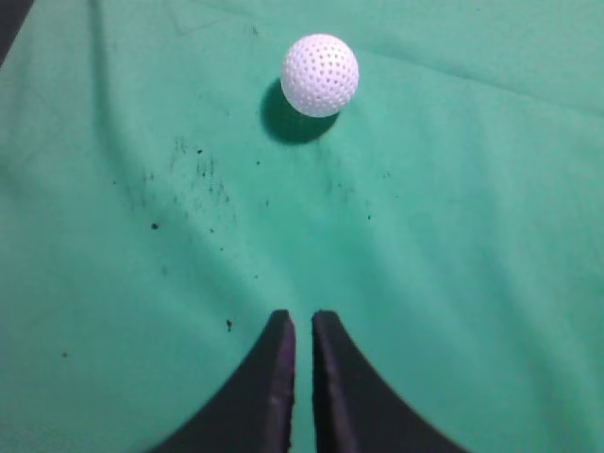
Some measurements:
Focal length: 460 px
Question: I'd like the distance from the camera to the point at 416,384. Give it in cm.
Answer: 24.2

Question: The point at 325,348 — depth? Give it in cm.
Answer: 9.5

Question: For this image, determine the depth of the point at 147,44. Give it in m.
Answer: 0.268

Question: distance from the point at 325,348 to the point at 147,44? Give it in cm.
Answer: 23.3

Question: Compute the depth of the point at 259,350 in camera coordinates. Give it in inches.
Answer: 3.7

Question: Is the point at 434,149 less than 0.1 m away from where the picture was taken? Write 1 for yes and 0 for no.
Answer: 0

